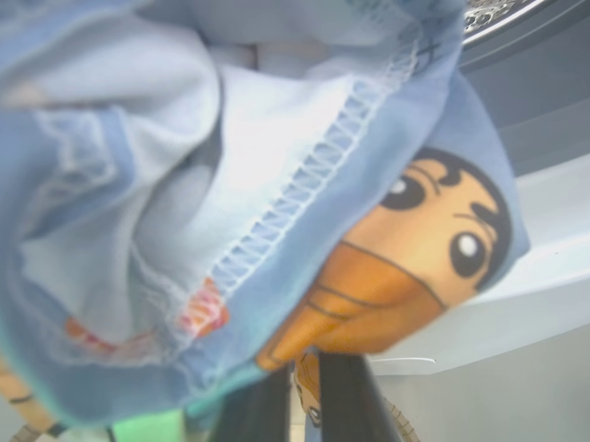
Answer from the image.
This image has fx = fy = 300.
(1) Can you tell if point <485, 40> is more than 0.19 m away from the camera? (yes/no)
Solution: No
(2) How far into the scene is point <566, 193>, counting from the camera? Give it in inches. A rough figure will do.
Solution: About 5 in from the camera.
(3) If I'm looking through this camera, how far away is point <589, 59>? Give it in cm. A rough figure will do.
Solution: The depth is 10 cm.
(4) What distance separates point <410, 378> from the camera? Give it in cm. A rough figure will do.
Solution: About 41 cm from the camera.
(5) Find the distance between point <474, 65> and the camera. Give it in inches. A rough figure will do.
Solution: It's 5 in away.
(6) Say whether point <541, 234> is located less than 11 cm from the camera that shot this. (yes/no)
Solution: No
